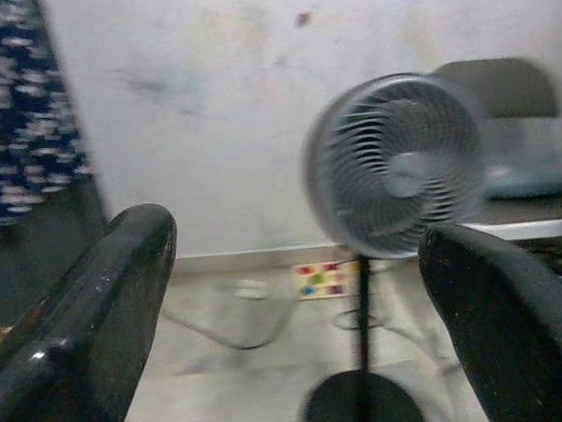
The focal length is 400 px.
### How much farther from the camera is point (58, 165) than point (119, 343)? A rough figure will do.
About 0.90 metres

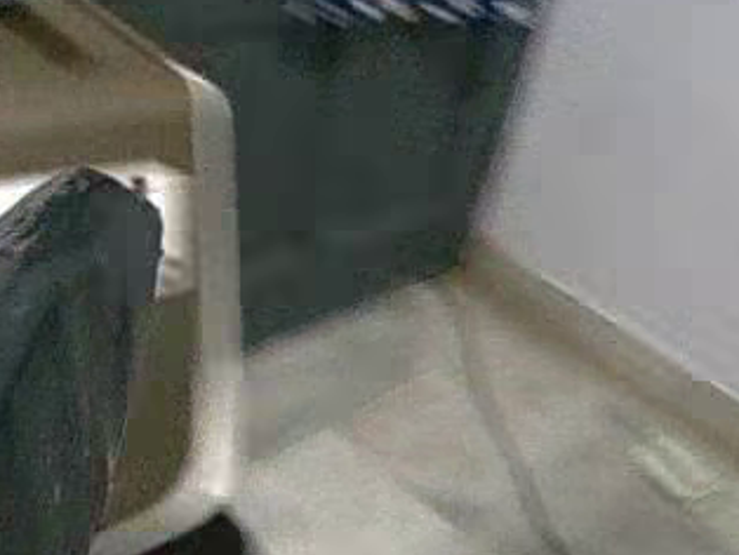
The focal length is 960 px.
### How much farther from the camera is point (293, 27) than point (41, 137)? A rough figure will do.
About 0.71 metres

